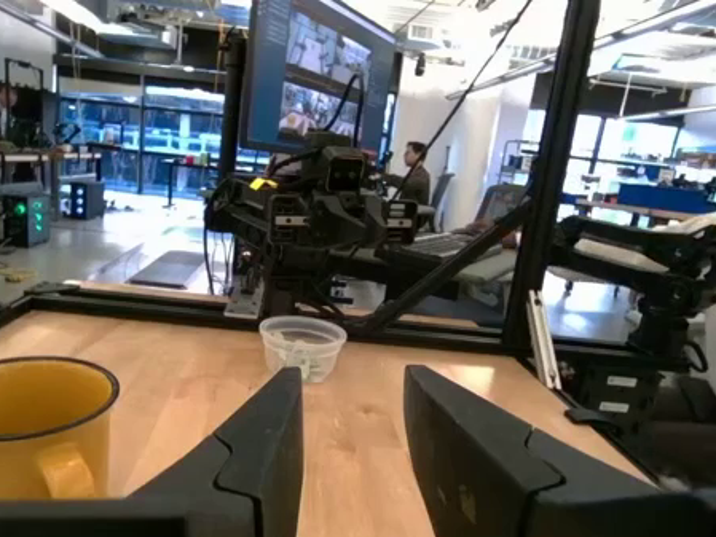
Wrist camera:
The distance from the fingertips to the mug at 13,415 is 34 centimeters.
